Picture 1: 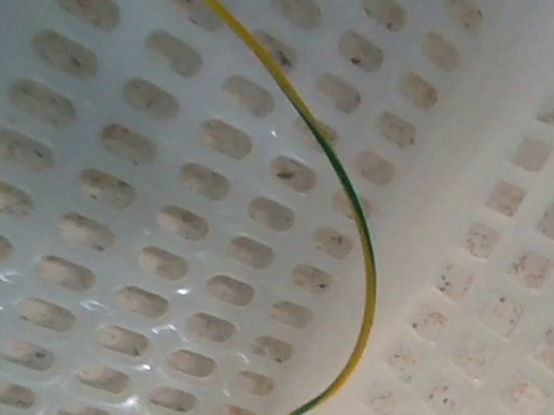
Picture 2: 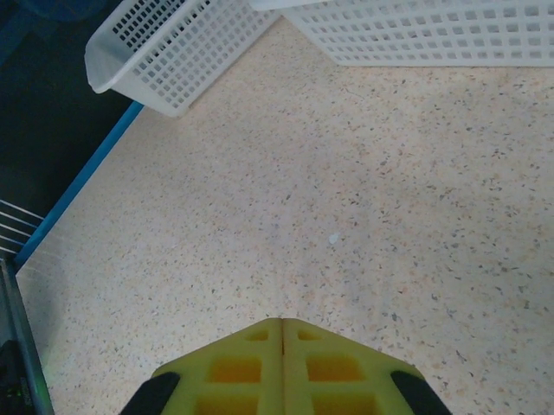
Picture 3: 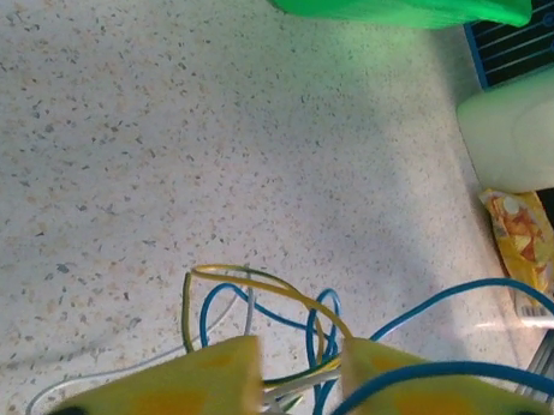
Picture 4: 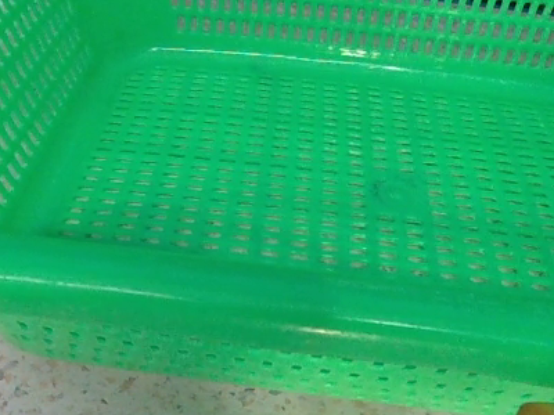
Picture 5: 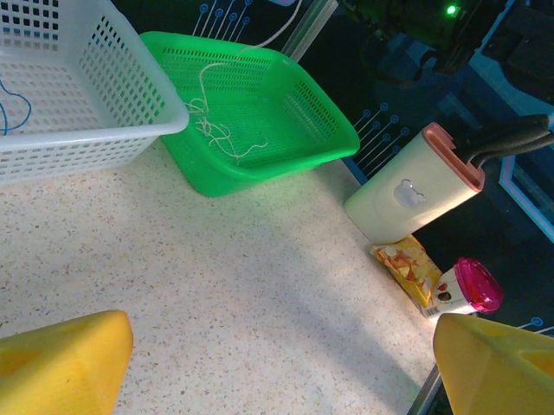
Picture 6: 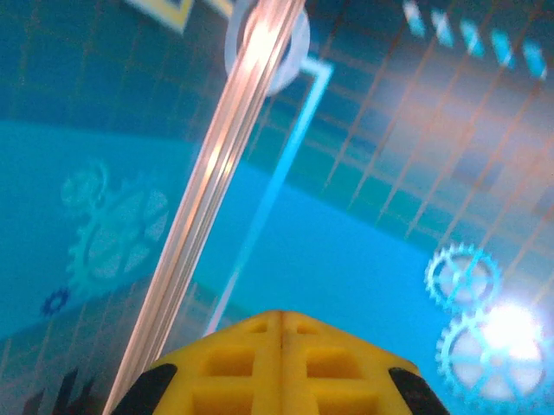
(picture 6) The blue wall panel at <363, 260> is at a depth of 16.4 in.
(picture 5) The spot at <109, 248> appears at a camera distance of 14.0 in.
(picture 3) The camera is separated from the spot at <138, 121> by 8.9 in.
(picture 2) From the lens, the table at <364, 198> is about 10.2 in away.
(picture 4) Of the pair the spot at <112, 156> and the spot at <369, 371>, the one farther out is the spot at <112, 156>.
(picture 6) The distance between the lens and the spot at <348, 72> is 15.6 in.
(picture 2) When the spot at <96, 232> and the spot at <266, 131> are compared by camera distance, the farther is the spot at <96, 232>.
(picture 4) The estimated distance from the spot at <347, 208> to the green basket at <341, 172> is 0.9 in.
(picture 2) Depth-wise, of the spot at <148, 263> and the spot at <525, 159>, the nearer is the spot at <525, 159>.
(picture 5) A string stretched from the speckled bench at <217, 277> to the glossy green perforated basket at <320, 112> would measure 16.4 in.
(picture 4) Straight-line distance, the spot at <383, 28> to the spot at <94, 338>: 9.2 in.
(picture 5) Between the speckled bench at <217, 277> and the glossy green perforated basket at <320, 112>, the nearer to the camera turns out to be the speckled bench.
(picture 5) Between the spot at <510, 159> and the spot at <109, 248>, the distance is 26.2 in.
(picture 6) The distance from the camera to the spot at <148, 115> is 12.2 in.
